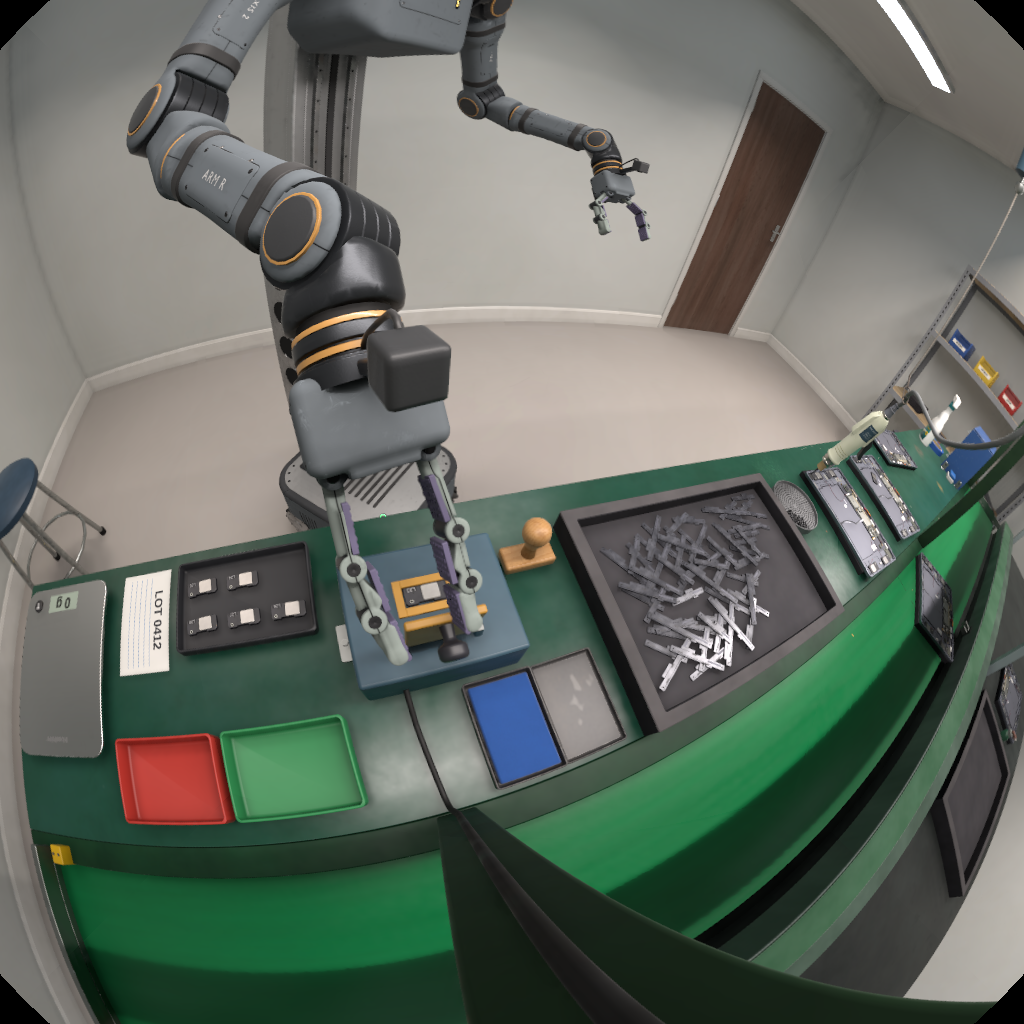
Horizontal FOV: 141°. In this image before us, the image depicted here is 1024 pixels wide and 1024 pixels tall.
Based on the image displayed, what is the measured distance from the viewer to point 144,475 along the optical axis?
1.250 metres

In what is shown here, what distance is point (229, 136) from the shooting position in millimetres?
170

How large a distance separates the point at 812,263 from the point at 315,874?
4294 millimetres

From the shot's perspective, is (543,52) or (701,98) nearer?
(543,52)

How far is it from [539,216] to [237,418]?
1.781m

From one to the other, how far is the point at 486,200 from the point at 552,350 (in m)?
0.904

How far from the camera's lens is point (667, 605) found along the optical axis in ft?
1.541

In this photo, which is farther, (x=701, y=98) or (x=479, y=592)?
(x=701, y=98)

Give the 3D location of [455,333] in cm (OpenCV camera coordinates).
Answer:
(-31.0, -97.9, 212.4)

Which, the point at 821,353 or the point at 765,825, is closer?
the point at 765,825

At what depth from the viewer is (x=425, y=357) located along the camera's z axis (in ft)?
0.414

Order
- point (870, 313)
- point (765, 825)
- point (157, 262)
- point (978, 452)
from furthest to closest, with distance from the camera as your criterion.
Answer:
point (870, 313)
point (157, 262)
point (978, 452)
point (765, 825)

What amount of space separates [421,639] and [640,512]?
0.346 meters

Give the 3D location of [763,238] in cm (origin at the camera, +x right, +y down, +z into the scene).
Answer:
(184.6, -200.8, 219.4)

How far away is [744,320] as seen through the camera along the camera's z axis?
9.454 ft

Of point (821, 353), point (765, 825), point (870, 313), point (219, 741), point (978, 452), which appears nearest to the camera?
point (219, 741)

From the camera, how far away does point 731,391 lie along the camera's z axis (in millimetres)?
2374

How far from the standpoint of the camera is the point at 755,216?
6.631 feet

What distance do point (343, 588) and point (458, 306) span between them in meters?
2.146

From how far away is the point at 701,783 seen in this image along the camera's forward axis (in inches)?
14.45

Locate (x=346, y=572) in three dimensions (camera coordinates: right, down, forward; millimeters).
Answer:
(-86, 31, 203)

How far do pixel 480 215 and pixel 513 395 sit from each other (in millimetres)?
966

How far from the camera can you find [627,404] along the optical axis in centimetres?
201.1
